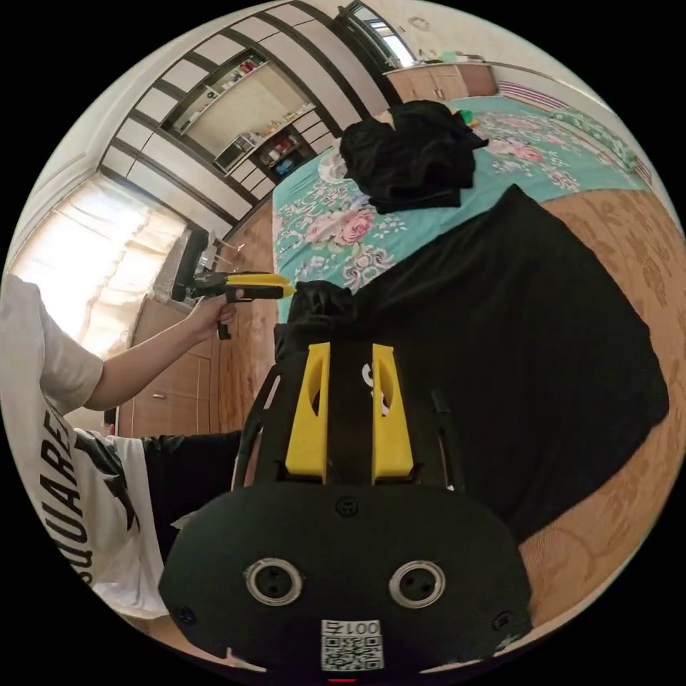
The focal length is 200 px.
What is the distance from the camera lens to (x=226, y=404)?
1436 mm

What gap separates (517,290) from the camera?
234 mm

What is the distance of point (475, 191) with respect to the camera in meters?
0.315

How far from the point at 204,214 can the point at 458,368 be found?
12.332 feet

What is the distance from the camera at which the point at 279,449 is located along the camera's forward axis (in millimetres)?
64

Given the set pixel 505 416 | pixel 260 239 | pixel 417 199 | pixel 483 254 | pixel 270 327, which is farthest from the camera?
pixel 260 239

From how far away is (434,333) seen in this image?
0.280m

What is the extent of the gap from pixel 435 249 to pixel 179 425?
5.847 feet

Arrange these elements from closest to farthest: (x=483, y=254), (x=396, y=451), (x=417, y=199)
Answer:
1. (x=396, y=451)
2. (x=483, y=254)
3. (x=417, y=199)

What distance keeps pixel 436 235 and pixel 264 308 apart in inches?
57.45

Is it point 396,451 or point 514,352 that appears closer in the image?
point 396,451

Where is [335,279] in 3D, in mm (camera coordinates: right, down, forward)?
(-22, -152, 420)

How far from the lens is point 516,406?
20.2 cm

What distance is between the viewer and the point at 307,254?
50.0 centimetres

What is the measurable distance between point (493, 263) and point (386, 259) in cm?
20.3

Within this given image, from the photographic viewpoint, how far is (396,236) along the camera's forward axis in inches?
15.00

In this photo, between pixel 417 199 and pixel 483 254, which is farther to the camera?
pixel 417 199

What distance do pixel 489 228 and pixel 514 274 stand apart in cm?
10.8

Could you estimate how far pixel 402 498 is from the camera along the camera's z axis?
0.045m

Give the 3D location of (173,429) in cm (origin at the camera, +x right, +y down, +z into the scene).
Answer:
(-125.6, 57.3, 107.2)

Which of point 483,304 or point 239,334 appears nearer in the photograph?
point 483,304

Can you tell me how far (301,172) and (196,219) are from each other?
9.177 ft

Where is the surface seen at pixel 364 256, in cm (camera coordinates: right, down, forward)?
(3.9, -20.2, 40.5)
